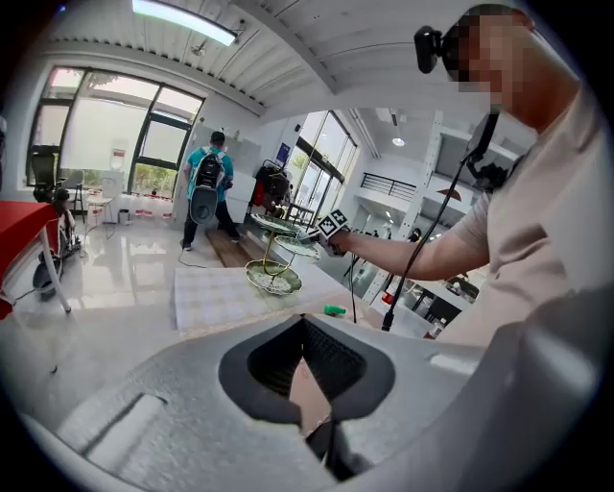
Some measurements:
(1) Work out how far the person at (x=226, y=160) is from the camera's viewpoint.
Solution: 5.5 feet
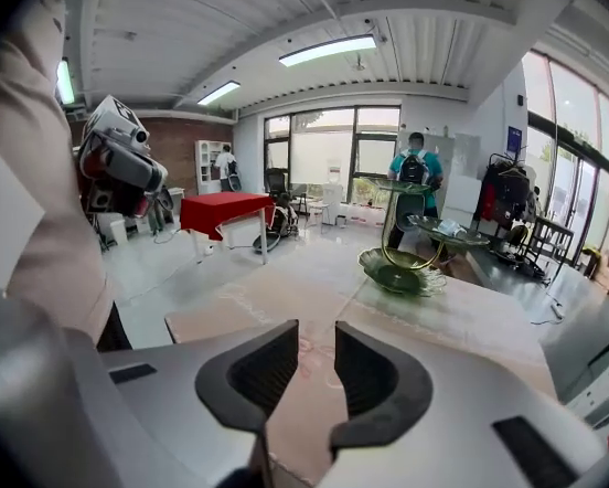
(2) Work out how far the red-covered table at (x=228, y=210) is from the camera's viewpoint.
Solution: 4.3 feet
